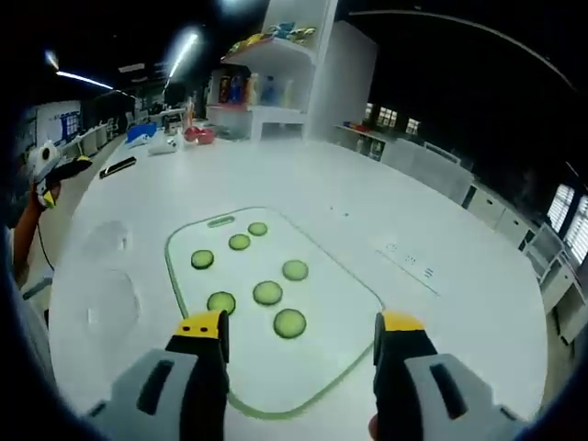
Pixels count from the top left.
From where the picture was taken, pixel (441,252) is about 13.1 in away.
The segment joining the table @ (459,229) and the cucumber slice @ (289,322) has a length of 22.0 in.
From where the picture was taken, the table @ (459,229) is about 17.5 in away.
